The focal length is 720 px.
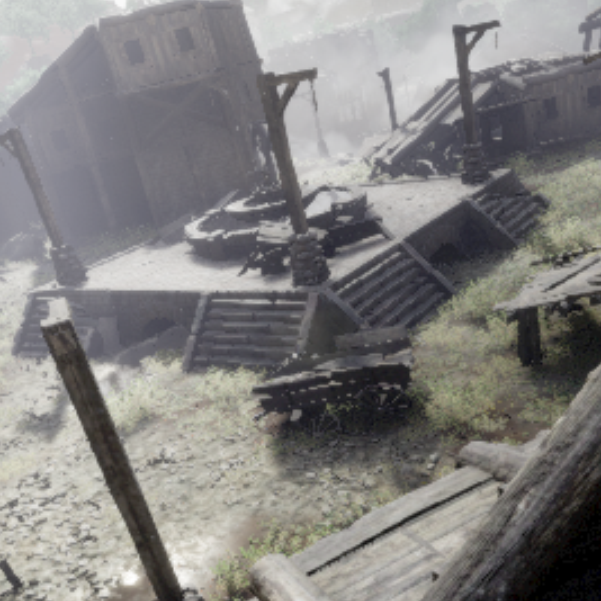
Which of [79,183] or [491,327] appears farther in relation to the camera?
[79,183]

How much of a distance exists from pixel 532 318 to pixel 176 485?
7726mm

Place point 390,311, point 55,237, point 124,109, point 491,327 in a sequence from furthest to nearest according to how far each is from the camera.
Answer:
point 124,109 → point 55,237 → point 390,311 → point 491,327

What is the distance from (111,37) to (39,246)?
432 inches

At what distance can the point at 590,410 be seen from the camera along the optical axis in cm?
368

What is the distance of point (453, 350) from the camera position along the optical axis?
16401 millimetres

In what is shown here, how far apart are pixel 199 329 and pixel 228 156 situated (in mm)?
22138

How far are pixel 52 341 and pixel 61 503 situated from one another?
7.97m

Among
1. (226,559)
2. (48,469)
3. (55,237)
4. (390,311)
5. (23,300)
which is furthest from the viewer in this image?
(23,300)

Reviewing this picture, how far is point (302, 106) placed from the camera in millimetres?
78847

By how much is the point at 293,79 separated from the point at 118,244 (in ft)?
74.4

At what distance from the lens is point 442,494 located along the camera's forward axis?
19.9 feet

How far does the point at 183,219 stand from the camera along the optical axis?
28492mm

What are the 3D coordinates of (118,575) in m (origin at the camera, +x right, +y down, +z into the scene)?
(-2.91, 4.41, 11.10)

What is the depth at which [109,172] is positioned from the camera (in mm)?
43735

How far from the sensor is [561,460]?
3619 millimetres

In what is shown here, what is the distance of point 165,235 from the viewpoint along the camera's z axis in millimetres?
27635

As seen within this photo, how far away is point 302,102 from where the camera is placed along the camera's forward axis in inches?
3102

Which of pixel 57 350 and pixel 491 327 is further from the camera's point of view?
pixel 491 327

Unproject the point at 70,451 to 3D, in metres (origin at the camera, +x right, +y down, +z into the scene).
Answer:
(-5.06, 3.43, 16.02)

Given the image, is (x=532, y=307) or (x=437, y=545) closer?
(x=437, y=545)

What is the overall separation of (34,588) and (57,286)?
15.2 m

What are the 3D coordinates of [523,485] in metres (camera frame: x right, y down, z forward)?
(1.20, 0.99, 3.67)
